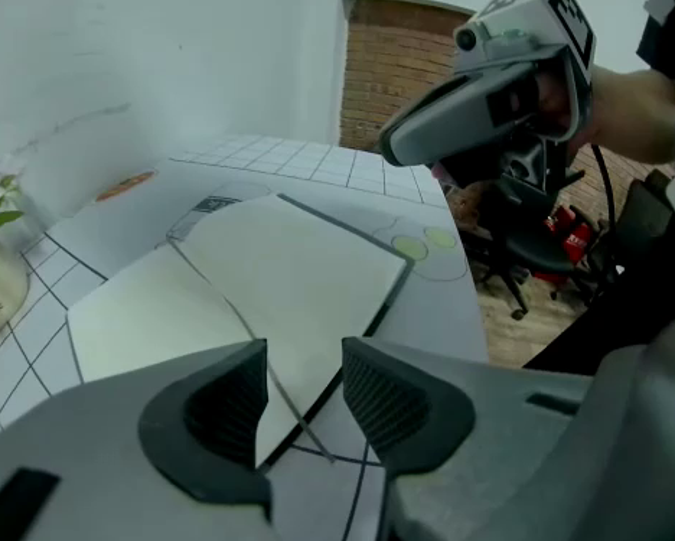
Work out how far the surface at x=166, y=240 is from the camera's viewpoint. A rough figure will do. Approximately 0.21 metres.
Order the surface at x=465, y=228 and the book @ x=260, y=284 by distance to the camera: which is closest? The book @ x=260, y=284.
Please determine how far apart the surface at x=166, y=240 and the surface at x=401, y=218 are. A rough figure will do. Approximately 0.32 metres.
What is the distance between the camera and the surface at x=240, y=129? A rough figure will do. Approximately 0.59 metres.
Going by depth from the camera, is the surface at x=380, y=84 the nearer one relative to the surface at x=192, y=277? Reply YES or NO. NO.
